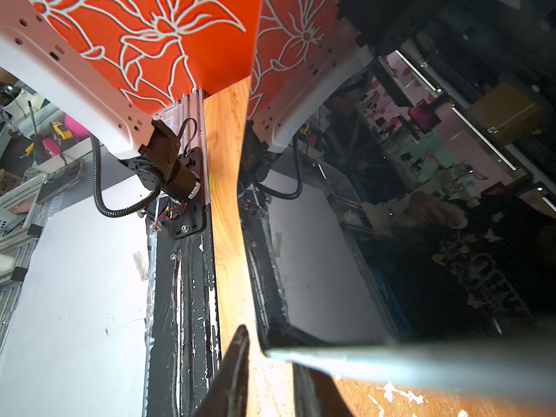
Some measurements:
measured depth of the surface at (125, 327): 39.3 cm
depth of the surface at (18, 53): 21.7 cm
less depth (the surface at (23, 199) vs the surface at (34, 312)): the surface at (34, 312)
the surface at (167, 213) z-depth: 46.1 cm
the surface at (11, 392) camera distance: 41.4 cm
